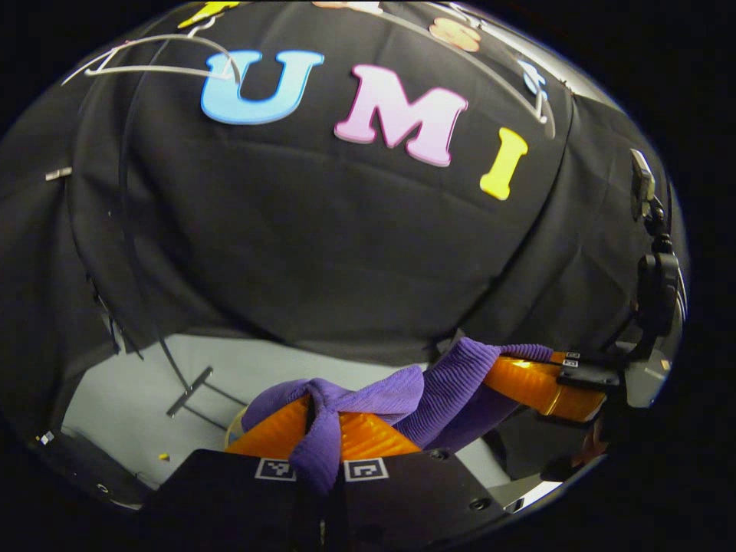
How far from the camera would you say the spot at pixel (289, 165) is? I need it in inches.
21.6 in

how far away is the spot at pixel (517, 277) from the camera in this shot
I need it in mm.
863 mm

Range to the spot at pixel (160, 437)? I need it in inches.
15.6 in

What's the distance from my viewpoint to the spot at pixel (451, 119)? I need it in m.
0.535 m

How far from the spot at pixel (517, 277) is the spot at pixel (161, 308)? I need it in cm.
139.7 cm

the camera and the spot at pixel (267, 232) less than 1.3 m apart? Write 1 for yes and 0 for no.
1

